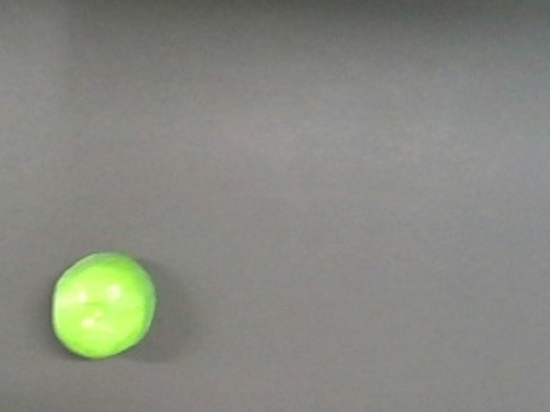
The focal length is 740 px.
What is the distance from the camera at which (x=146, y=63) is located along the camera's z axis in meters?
0.571

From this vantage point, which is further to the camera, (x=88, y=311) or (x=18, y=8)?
(x=18, y=8)

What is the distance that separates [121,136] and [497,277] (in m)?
0.317

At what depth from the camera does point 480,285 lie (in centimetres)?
60.9

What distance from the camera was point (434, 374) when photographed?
0.605m

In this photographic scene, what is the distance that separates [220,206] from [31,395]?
0.702 feet

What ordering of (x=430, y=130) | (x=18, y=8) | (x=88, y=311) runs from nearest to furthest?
(x=88, y=311) → (x=18, y=8) → (x=430, y=130)

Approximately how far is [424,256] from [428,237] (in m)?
0.015

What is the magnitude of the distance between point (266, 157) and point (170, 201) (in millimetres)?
81

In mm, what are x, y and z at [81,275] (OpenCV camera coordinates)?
(-136, 49, 507)

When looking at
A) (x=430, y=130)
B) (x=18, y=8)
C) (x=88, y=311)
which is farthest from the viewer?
(x=430, y=130)

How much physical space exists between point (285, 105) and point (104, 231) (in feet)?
0.559

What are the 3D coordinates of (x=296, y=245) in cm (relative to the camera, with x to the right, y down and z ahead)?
(1.6, 3.2, 58.9)

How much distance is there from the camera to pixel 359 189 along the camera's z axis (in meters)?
0.595

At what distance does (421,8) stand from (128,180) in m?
0.258

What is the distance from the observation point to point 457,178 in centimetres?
60.5

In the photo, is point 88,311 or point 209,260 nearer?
point 88,311

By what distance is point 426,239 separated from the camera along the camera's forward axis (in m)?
0.603

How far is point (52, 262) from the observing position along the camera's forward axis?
0.563 metres

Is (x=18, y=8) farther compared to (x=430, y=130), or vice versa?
(x=430, y=130)

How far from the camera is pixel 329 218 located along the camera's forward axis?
592 mm

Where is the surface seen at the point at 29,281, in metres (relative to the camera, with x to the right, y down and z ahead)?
(-0.193, 0.059, 0.561)

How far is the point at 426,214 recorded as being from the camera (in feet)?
1.976
